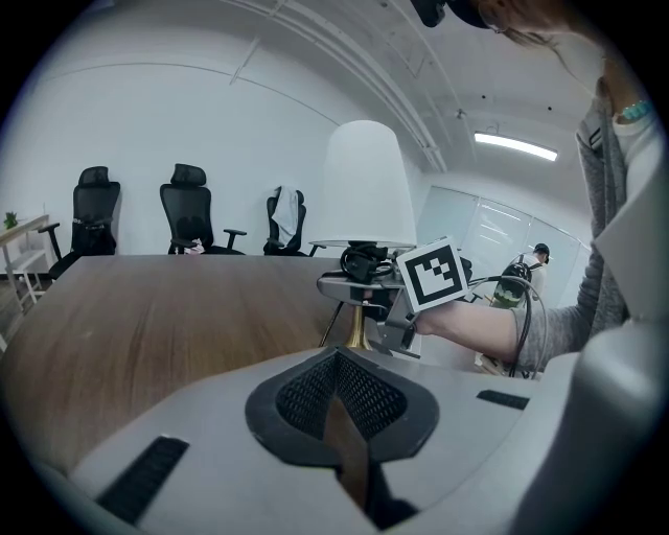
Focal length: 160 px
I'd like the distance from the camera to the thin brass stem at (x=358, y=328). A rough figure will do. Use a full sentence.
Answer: From the viewpoint of this photo, the thin brass stem at (x=358, y=328) is 23 centimeters away.
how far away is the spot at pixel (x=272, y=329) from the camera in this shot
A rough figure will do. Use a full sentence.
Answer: In this image, the depth of the spot at pixel (x=272, y=329) is roughly 31 centimeters.
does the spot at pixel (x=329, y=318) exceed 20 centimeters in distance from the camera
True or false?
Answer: True
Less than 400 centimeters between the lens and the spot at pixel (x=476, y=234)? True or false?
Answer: True
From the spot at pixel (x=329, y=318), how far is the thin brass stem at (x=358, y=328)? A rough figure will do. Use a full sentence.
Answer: Measured point to point, the spot at pixel (x=329, y=318) and the thin brass stem at (x=358, y=328) are 19 centimeters apart.
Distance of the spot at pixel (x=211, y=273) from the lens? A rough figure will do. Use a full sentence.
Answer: From the lens, the spot at pixel (x=211, y=273) is about 41 centimeters away.
